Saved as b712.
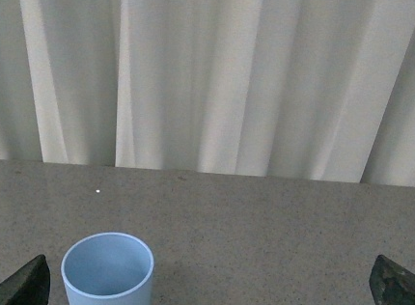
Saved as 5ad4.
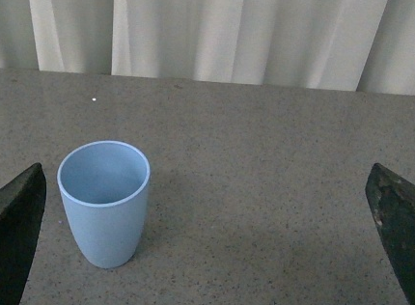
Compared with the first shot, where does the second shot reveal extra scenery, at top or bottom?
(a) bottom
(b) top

(a)

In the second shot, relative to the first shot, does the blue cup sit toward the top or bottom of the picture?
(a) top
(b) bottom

(a)

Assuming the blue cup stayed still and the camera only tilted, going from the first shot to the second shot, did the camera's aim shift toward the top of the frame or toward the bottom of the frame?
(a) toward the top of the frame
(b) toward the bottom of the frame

(b)

